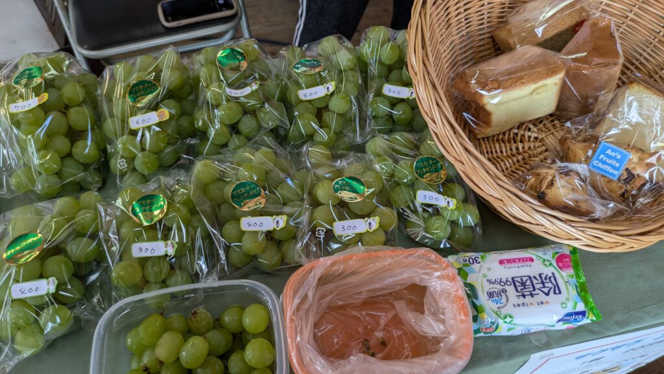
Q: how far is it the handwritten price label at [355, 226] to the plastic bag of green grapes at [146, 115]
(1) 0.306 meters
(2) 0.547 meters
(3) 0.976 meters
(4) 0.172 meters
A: (1) 0.306 meters
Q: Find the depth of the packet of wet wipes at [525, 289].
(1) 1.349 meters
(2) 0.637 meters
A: (2) 0.637 meters
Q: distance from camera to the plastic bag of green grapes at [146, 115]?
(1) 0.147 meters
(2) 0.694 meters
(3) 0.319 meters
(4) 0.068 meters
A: (2) 0.694 meters
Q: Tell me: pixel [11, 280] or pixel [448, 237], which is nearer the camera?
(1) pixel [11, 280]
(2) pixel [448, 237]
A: (1) pixel [11, 280]
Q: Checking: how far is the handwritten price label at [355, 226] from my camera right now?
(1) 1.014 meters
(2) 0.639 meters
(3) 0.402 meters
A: (2) 0.639 meters
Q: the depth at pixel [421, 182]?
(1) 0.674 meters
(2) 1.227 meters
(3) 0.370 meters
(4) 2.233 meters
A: (1) 0.674 meters
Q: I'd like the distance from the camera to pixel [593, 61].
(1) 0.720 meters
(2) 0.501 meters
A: (1) 0.720 meters
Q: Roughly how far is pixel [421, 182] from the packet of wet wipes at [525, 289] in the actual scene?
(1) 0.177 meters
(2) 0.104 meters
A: (1) 0.177 meters
